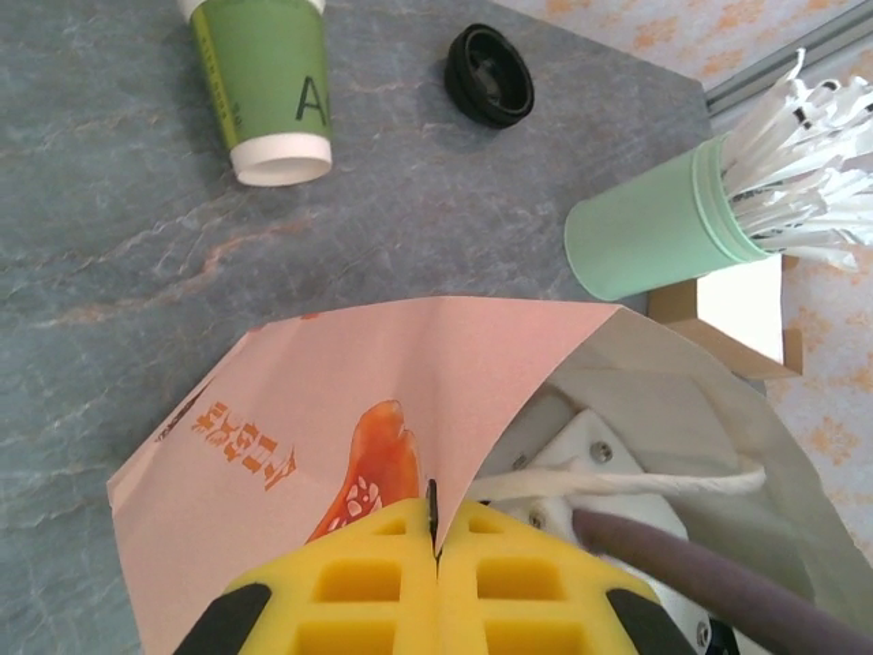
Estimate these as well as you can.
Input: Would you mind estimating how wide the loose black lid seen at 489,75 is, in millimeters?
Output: 87 mm
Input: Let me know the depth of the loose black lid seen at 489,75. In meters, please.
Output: 0.486 m
